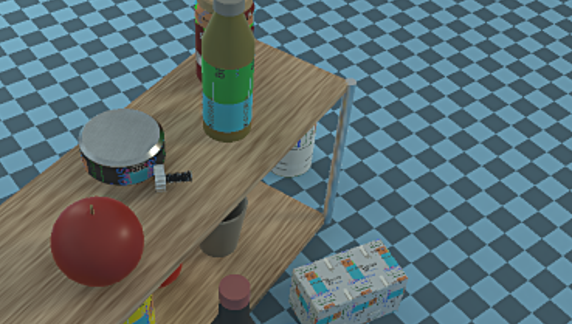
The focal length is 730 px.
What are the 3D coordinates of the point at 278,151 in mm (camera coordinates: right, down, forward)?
(-9, -11, 784)

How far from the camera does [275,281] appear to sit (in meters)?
0.968

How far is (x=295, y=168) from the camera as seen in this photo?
43.09 inches

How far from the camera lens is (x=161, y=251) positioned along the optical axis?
2.221 feet

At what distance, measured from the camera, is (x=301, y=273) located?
0.895m

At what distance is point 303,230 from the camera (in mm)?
1026

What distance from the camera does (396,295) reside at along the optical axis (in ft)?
3.017

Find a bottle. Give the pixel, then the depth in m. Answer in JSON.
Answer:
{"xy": [228, 68], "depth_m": 0.719}

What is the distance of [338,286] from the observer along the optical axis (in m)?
0.885

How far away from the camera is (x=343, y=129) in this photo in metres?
0.922

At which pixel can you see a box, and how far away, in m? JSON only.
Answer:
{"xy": [348, 289], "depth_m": 0.883}
